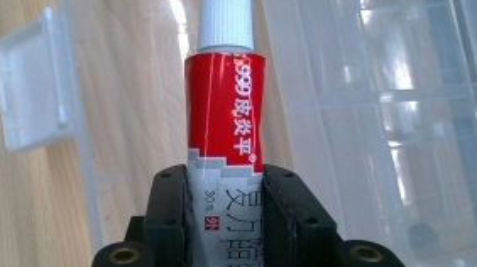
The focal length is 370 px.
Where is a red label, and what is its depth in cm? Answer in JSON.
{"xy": [225, 75], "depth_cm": 9.3}
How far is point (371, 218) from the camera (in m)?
0.355
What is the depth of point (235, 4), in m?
0.096
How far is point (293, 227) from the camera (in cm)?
7.7
